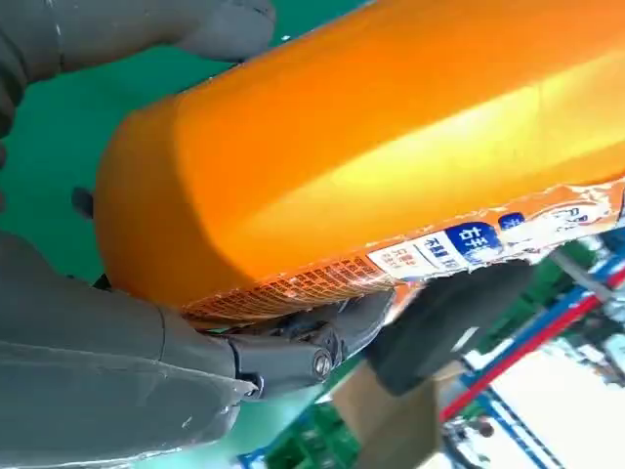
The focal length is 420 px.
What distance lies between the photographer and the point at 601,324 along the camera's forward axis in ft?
12.416

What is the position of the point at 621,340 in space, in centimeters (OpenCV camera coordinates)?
(262.3, 90.3, 369.6)

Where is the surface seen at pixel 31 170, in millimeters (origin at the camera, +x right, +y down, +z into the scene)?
(-135, -31, 195)

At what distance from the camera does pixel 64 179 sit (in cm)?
20.8

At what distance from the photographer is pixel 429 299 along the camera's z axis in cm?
56.2

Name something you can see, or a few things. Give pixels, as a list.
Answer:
- bottle [424, 147]

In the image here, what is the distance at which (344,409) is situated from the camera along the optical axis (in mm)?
884

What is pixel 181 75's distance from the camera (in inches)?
8.20

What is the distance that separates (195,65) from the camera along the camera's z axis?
0.209 meters

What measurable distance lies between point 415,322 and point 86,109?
495 mm

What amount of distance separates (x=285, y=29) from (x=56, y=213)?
157 millimetres

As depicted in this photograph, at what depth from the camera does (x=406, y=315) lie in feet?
1.937

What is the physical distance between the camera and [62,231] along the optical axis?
0.226 m
